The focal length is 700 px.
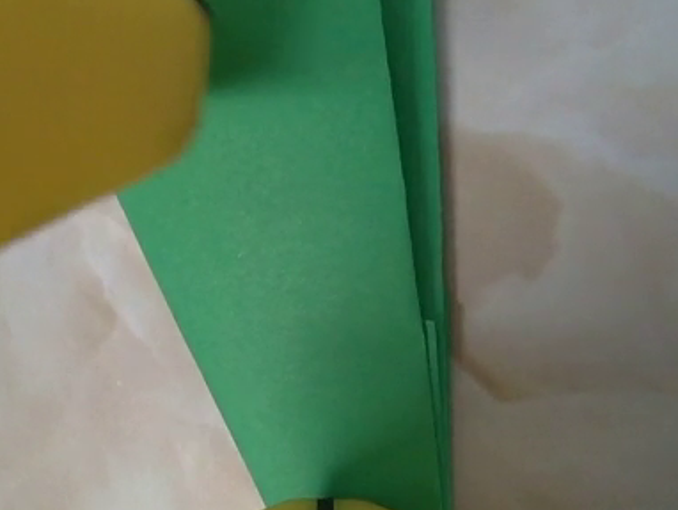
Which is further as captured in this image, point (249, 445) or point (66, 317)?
point (66, 317)

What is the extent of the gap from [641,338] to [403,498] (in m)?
0.035

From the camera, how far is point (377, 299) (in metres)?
0.085

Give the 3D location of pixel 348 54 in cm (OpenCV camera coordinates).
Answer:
(0.1, -2.3, 8.1)

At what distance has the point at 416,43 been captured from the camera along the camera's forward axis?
0.262ft

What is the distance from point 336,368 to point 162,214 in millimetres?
34

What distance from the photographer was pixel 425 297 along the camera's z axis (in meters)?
0.083

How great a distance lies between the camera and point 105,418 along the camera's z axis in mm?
118

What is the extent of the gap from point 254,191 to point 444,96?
0.088ft

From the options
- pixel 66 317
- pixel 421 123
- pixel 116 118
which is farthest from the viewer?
pixel 66 317

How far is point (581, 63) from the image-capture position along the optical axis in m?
0.075

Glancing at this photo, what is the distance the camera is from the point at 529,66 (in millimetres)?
77

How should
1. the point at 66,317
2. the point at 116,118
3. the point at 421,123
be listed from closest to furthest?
the point at 116,118, the point at 421,123, the point at 66,317

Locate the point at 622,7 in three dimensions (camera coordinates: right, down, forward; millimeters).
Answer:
(29, -25, 72)

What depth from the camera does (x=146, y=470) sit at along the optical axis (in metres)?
0.114

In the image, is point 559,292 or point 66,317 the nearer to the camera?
point 559,292

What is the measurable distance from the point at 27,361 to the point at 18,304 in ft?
0.035

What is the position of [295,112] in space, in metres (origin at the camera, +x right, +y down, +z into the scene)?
(-0.005, -0.017, 0.086)

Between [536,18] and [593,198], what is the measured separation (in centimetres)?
2.0

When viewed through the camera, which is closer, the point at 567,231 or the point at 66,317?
the point at 567,231

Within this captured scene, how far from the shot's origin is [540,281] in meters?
0.080

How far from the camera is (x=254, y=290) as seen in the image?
9.4cm

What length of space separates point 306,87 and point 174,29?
26 millimetres
